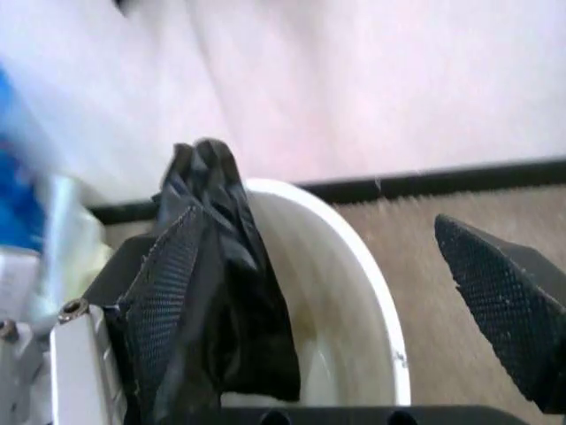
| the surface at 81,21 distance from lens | 42.9 centimetres |
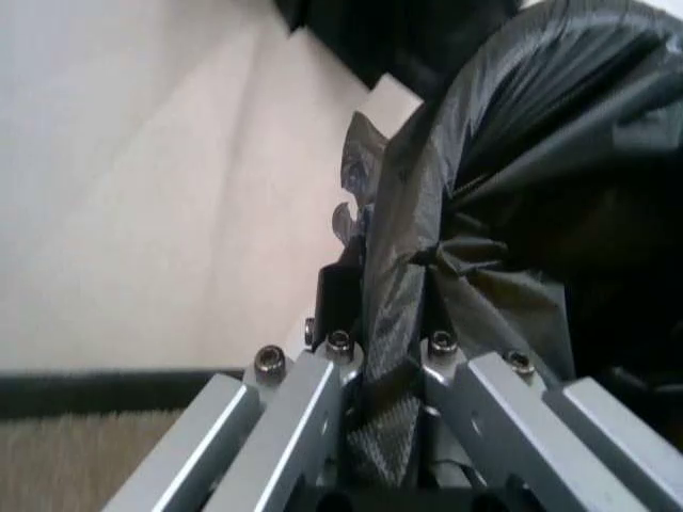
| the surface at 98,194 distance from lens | 31.3 centimetres |
